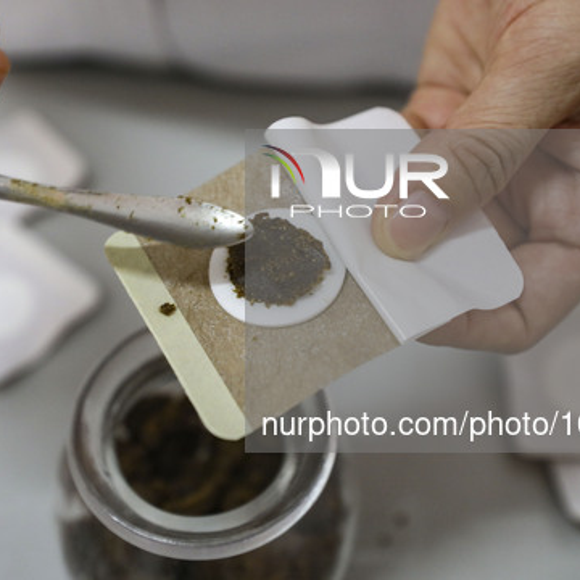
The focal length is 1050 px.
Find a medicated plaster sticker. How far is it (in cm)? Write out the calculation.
Location: (313, 343)
Edge pixels: (152, 327), (519, 273)
Size in pixels = √((519 − 152)² + (327 − 273)²) = 371 px
Physical size ≈ 9.5 cm
Distance from the camera = focal length × physical size ÷ size in pixels = 1050 × 9.5 ÷ 371 = 26.9 cm
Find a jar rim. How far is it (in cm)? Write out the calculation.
Location: (155, 519)
Edge pixels: (71, 426), (297, 519)
Size in pixels = √((297 − 71)² + (519 − 426)²) = 244 px
Physical size ≈ 6.7 cm
Distance from the camera = focal length × physical size ÷ size in pixels = 1050 × 6.7 ÷ 244 = 28.8 cm
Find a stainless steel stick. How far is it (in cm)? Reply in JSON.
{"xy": [92, 205], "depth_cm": 26.2}
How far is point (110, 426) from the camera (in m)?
0.310
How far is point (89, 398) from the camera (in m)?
0.308
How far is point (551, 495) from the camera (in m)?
0.388
